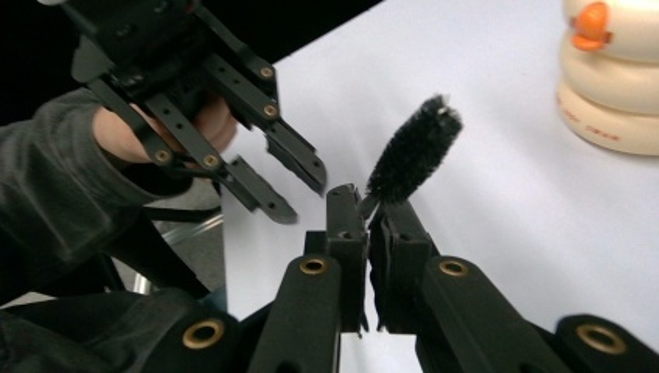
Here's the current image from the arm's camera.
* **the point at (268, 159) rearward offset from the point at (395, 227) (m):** 0.279
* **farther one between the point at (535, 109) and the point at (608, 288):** point at (535, 109)
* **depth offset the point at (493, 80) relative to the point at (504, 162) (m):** 0.050
